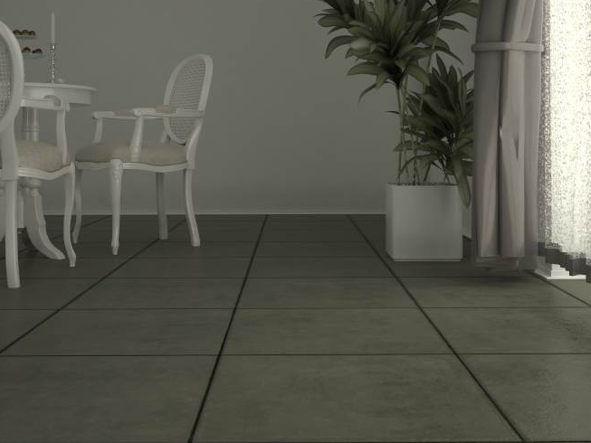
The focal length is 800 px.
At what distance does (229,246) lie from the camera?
14.2 feet

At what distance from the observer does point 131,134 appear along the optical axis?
6.22 metres

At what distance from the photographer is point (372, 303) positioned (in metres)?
2.80

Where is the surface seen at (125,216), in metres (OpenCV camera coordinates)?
(-1.29, -0.04, 6.10)

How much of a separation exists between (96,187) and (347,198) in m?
1.97

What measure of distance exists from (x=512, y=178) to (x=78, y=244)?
2455mm

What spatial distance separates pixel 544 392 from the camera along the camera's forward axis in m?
1.82

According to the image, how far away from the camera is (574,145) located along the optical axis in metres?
2.82

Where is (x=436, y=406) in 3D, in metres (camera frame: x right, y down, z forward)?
(0.30, 0.38, 1.73)

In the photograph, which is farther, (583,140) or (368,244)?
(368,244)

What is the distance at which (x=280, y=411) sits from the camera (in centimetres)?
170

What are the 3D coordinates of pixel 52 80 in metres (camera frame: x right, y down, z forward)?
(-1.15, -0.67, 3.75)

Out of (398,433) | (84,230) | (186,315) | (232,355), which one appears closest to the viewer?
(398,433)

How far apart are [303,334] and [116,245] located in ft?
6.16

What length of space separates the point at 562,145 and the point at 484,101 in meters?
0.35

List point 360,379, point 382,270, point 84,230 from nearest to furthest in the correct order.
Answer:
1. point 360,379
2. point 382,270
3. point 84,230

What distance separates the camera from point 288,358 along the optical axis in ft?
6.90

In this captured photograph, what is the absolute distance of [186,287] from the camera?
312 cm

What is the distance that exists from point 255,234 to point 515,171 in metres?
2.14

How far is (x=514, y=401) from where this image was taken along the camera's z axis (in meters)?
1.75

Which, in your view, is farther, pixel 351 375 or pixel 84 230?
pixel 84 230

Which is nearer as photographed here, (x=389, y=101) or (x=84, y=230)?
(x=84, y=230)

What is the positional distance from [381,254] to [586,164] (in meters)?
1.46
